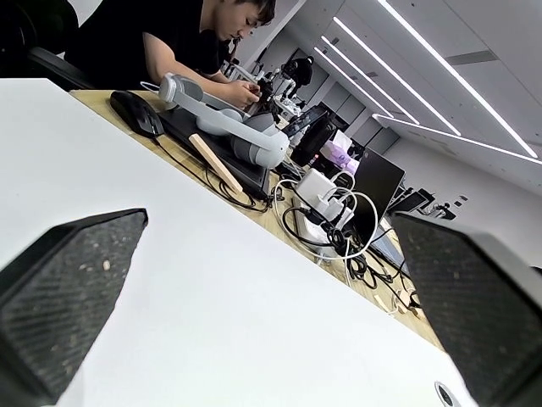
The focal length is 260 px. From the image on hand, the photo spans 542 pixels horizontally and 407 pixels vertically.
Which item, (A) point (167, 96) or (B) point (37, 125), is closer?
(B) point (37, 125)

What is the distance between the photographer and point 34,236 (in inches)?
7.99

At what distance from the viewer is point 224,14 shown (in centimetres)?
84.9

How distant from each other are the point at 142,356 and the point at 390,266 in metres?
0.79

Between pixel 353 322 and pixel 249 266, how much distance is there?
0.20m

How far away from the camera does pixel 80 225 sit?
0.06m

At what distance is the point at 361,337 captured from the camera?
384mm

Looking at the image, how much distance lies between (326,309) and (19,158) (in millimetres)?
411

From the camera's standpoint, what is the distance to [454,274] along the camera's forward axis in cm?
6.3

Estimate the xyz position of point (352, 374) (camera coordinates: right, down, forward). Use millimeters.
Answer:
(101, 199, 313)

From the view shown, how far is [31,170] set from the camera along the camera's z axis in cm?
25.0

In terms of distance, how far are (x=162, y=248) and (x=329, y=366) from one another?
0.23 meters

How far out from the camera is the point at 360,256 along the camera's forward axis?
66.0 cm

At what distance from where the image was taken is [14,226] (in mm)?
199

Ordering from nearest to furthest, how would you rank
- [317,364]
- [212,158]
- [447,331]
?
[447,331] < [317,364] < [212,158]

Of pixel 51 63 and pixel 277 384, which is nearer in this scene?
pixel 277 384

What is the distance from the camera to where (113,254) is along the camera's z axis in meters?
0.07

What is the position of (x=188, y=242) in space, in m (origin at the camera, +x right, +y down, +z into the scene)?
(-0.099, 0.038, 0.310)

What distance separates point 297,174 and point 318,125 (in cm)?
34.3

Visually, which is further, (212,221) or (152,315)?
(212,221)

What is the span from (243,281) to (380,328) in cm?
28.7

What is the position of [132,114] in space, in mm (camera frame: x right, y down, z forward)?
(-233, -165, 437)

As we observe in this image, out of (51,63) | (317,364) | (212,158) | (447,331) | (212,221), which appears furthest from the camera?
(51,63)
